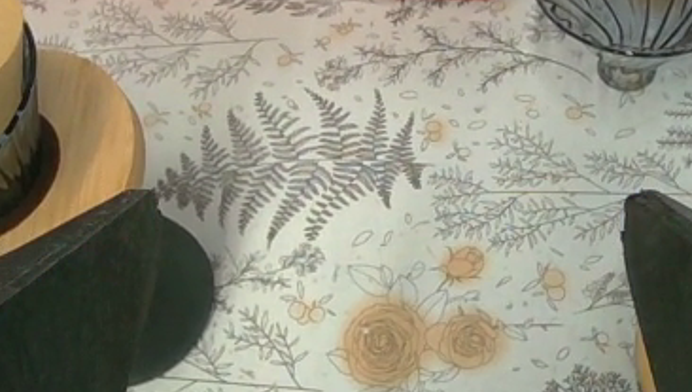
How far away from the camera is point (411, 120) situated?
0.463 m

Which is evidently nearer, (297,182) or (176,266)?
(176,266)

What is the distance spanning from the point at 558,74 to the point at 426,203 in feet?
0.358

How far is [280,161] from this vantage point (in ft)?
1.535

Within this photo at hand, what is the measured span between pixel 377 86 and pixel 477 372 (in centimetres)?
17.6

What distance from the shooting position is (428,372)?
15.65 inches

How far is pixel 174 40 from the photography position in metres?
0.525

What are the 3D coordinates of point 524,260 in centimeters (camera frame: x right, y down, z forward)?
(9.0, 3.2, 41.2)

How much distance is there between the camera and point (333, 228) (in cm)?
44.2

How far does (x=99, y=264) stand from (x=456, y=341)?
0.297 m

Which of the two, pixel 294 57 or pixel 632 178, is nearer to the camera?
pixel 632 178

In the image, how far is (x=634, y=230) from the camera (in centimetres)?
14.3

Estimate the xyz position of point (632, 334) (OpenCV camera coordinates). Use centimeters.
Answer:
(13.5, 6.4, 38.5)

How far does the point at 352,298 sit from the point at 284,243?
0.050 metres

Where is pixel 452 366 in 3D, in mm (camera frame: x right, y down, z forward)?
(51, 80, 396)

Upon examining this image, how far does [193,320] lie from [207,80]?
158 mm

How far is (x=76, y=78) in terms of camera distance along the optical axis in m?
0.333

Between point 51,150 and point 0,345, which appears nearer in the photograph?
point 0,345

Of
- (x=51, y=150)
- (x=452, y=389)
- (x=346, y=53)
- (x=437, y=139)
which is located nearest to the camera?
(x=51, y=150)

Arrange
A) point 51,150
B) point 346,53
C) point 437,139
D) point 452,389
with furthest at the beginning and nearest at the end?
point 346,53
point 437,139
point 452,389
point 51,150

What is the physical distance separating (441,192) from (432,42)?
101 mm

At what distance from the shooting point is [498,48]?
0.475 meters

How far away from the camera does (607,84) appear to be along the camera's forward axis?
44.8 cm
